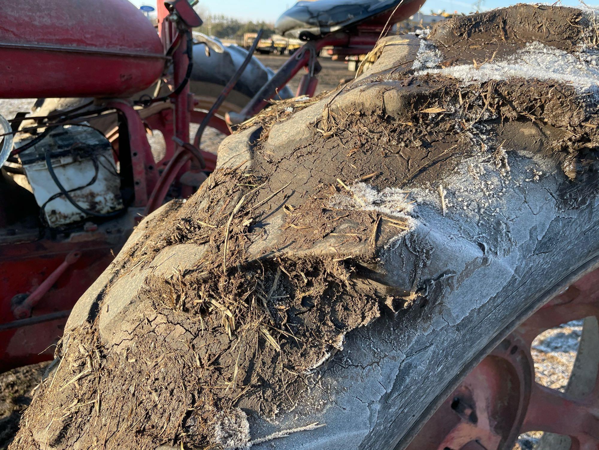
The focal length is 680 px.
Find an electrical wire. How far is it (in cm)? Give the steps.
Location: (68, 192)
Opposite edges: (45, 162), (113, 216)
Apparent span = sqrt((113 - 45)^2 + (216 - 162)^2) = 87 px
Real span ≈ 19.0 cm
Distance from the camera = focal length * real span / apparent span = 680 * 19.0 / 87 = 148.5 cm
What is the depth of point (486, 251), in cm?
102.6
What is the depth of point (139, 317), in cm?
106.6
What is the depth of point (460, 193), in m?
1.041
